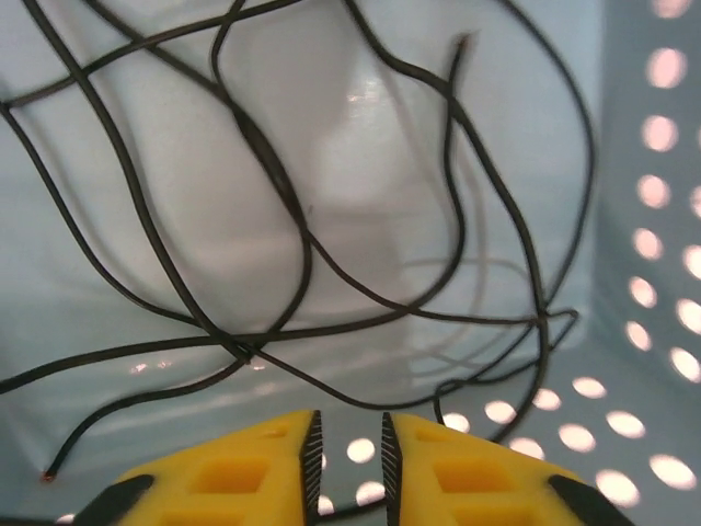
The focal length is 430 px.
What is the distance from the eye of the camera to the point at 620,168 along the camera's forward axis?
0.119m

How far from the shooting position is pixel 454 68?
11.2 cm

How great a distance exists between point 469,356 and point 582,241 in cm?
5.2

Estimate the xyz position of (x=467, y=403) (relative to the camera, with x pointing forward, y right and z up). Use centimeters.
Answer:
(13.8, 3.7, -4.4)

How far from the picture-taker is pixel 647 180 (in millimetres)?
112

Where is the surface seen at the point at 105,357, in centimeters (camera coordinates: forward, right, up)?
(12.7, -7.3, -2.7)

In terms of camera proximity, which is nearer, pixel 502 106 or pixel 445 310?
pixel 502 106

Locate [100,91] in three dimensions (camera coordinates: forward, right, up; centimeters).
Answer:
(10.2, -5.9, 4.2)

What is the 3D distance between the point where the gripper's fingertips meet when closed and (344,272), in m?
0.049

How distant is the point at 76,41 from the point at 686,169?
14.4cm

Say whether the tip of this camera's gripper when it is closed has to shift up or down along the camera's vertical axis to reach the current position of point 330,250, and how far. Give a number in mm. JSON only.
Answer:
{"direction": "up", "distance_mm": 40}

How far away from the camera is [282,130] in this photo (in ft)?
0.364

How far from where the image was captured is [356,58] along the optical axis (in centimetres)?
10.7

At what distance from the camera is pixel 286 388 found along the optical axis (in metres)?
0.142

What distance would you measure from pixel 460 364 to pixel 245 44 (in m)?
0.116

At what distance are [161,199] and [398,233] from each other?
0.214 ft

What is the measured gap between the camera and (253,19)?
101 millimetres

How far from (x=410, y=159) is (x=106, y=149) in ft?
0.255

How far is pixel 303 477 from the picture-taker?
0.066m

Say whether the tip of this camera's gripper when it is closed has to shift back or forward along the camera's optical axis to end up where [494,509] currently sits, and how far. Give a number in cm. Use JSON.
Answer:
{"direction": "back", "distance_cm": 3.5}

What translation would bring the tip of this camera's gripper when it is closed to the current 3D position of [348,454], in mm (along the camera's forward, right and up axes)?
(35, -1, -21)

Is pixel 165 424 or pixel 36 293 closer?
pixel 36 293

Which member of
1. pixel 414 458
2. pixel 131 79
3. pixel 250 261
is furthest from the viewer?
pixel 250 261

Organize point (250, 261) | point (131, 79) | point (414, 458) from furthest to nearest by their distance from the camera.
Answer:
point (250, 261) > point (131, 79) > point (414, 458)

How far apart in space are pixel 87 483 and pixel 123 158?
0.335 ft

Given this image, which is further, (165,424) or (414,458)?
(165,424)

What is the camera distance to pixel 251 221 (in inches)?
4.66
